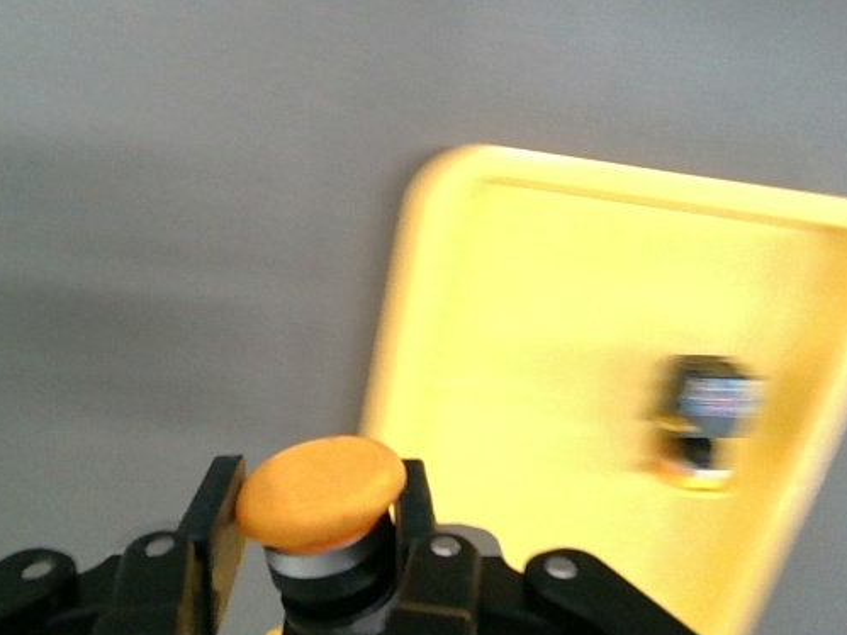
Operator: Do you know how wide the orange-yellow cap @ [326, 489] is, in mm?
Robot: 36 mm
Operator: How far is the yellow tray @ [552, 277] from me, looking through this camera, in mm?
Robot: 369 mm
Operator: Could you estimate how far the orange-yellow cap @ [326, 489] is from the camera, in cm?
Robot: 13.6 cm
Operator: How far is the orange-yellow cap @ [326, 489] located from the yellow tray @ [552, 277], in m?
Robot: 0.265 m
